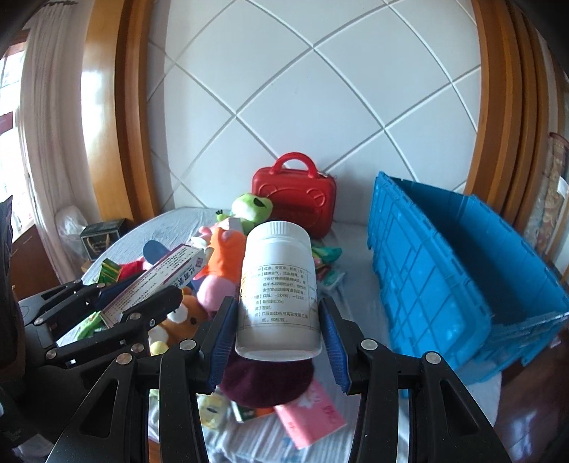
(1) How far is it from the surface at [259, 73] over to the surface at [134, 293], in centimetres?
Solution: They're about 88.9 cm apart.
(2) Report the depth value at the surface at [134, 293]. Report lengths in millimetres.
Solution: Around 130 mm.
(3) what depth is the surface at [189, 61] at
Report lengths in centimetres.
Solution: That's 69.6 cm.
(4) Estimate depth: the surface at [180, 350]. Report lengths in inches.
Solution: 2.7 in from the camera.
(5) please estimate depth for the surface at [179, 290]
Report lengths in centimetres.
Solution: The surface at [179, 290] sits about 14.7 cm away.
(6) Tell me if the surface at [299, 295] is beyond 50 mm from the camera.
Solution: Yes
